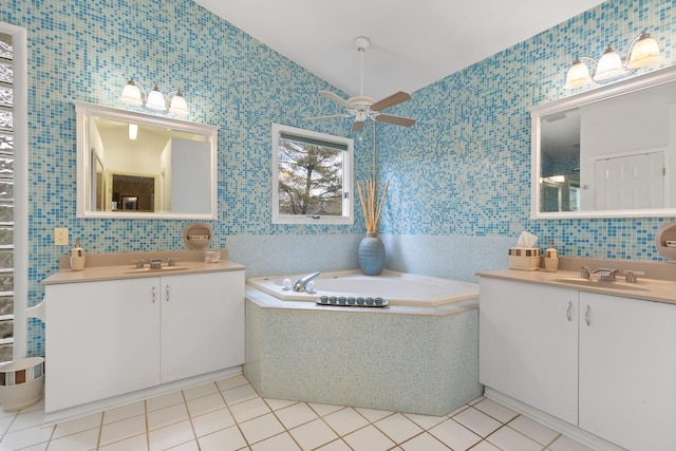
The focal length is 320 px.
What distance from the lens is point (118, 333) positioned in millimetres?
1905

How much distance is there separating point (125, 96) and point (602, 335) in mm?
3191

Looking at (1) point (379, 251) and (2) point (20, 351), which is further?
(1) point (379, 251)

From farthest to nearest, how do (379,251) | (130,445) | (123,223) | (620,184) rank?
1. (379,251)
2. (123,223)
3. (620,184)
4. (130,445)

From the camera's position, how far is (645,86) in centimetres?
180

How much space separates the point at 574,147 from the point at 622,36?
26.0 inches

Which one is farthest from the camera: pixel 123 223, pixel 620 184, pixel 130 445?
pixel 123 223

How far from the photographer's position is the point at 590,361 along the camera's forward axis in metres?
1.54

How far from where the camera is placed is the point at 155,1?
247 centimetres

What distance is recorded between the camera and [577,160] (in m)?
2.08

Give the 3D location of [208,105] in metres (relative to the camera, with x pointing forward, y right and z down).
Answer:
(2.68, -1.09, -1.02)

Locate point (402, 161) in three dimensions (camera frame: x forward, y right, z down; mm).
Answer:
(3352, 687, -681)

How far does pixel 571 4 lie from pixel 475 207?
1443 mm

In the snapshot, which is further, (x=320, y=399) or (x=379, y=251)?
(x=379, y=251)

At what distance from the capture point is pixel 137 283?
1.97 metres

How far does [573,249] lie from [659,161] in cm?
67

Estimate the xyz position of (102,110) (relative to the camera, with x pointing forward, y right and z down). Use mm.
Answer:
(2240, -1660, -813)

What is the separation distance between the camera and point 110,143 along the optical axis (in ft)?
7.52

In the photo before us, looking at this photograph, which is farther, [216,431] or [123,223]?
[123,223]

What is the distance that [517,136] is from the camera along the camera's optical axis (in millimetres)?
2393

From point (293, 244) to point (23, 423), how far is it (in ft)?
6.87

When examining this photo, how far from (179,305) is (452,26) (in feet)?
8.98

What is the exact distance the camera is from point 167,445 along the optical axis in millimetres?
1588
